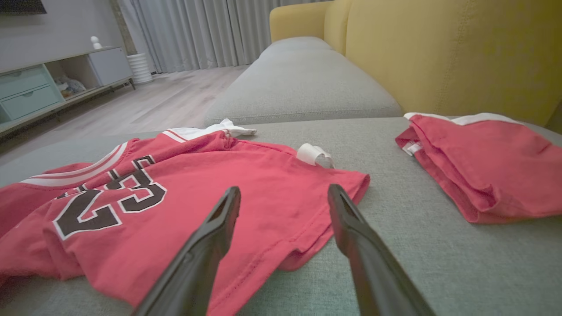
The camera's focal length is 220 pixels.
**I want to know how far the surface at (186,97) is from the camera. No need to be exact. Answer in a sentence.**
Along the camera's viewing axis, the surface at (186,97) is 2066 millimeters out.

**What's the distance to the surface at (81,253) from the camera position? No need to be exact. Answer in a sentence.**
Along the camera's viewing axis, the surface at (81,253) is 156 millimeters out.

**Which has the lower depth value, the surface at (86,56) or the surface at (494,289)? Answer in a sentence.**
Measured from the camera, the closer of the surface at (86,56) and the surface at (494,289) is the surface at (494,289).

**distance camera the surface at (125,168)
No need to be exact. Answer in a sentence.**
Relative to the camera, the surface at (125,168) sits at a depth of 243 millimeters.

